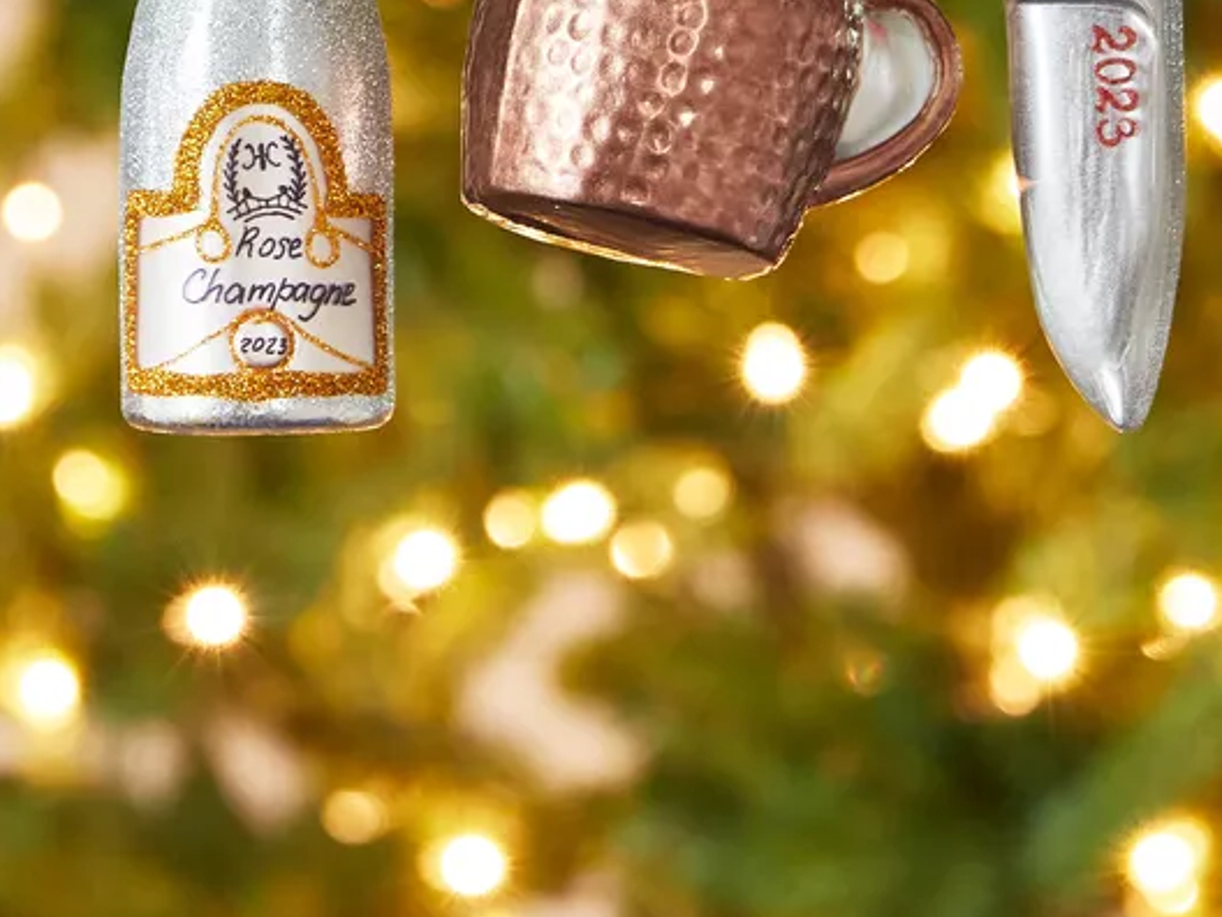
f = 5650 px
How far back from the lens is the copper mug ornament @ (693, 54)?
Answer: ~0.889 m
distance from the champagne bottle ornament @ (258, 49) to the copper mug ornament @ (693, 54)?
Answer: ~0.073 m
